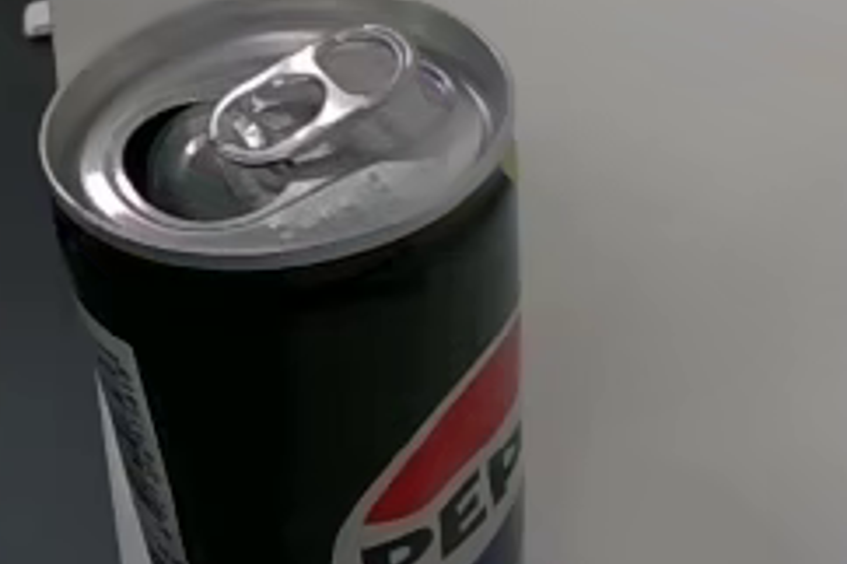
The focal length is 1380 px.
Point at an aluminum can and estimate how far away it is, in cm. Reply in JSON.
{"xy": [313, 397], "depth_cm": 14.3}
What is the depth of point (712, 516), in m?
0.228
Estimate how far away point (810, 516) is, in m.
0.227
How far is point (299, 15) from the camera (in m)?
0.167
